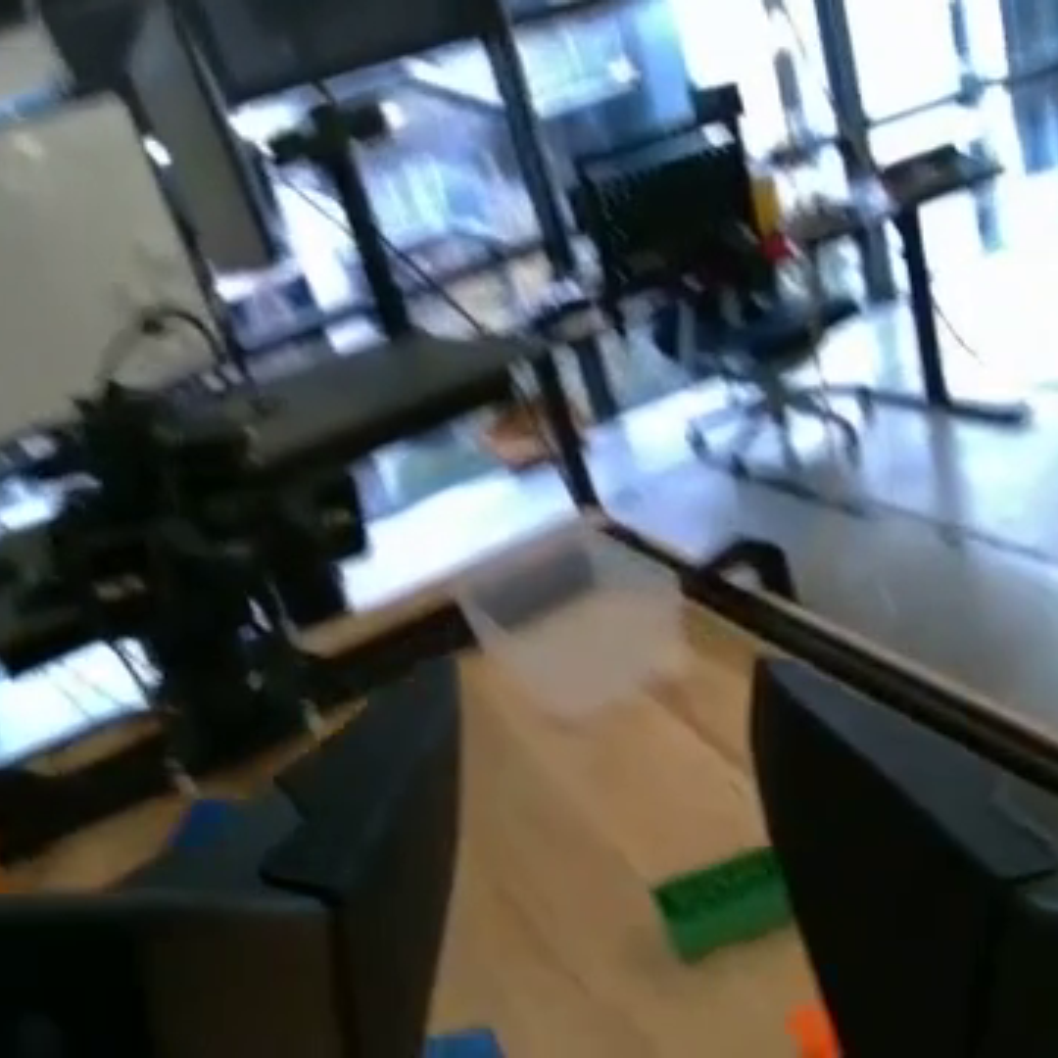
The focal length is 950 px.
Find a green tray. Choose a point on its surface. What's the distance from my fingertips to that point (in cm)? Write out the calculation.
Where the fingertips would meet: pixel (618, 692), depth ≈ 10.9 cm
Green tray: pixel (721, 900), depth ≈ 44.7 cm
Ahead = object depth − fingertip depth = 44.7 − 10.9 = 33.8 cm
Right of the fingertips ≈ 8.1 cm
Down from the fingertips ≈ 15.6 cm
Total distance = √(ahead² + right² + down²) = √(33.8² + 8.1² + 15.6²) = 38.1 cm
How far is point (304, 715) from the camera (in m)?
0.763
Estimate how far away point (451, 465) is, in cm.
371.1
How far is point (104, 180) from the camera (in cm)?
289.5
